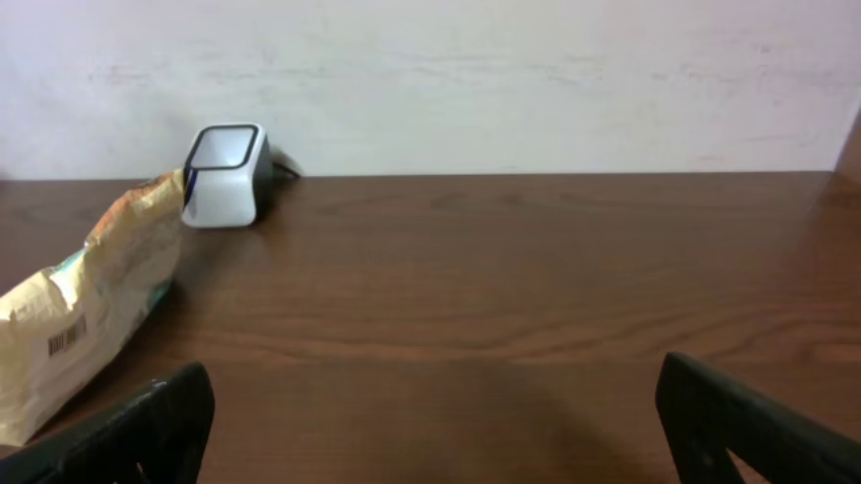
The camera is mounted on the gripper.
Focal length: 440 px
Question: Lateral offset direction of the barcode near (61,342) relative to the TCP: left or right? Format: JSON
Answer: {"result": "left"}

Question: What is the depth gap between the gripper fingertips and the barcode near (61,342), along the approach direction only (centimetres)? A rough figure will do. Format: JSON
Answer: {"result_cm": 15}

